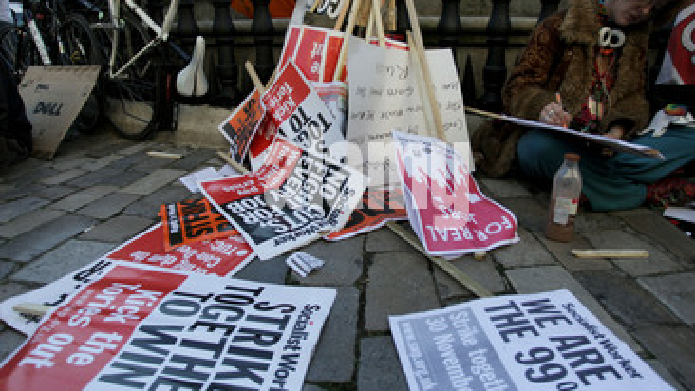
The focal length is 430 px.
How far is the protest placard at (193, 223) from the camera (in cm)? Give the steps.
Opposite edges: (164, 243), (235, 228)
Real span ≈ 34.7 cm
Apparent span = √((235 - 164)² + (243 - 228)²) = 73 px
Depth = focal length · real span / apparent span = 430 · 34.7 / 73 = 204.4 cm
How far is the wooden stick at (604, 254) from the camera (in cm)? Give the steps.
Opposite edges: (571, 254), (649, 254)
Real span ≈ 34.0 cm
Apparent span = 649 - 571 = 78 px
Depth = focal length · real span / apparent span = 430 · 34.0 / 78 = 187.4 cm
